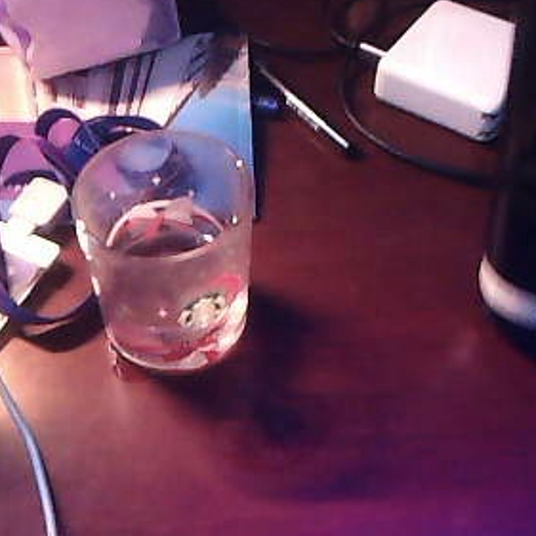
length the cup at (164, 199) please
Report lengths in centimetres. 11.2
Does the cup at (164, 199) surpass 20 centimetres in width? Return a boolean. false
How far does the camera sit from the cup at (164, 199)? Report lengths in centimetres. 38.1
